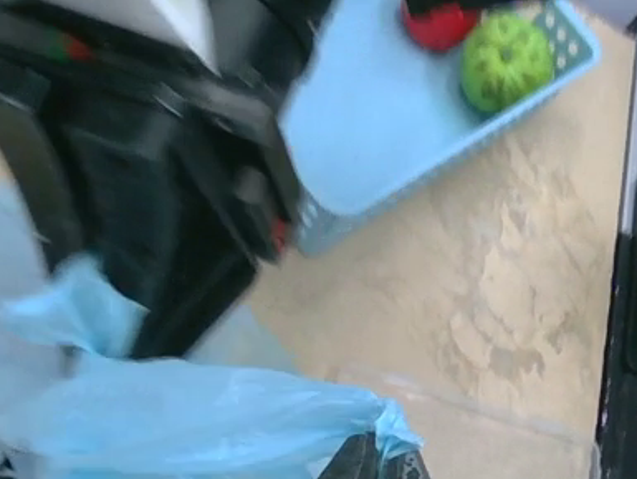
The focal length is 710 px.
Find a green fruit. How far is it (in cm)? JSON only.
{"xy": [505, 70], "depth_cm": 53.8}
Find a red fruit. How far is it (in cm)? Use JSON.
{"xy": [442, 37], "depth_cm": 58.2}
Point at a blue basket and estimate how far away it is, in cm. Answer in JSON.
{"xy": [383, 123], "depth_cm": 54.9}
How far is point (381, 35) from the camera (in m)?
0.58
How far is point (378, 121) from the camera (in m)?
0.55
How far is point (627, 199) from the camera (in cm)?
63.3
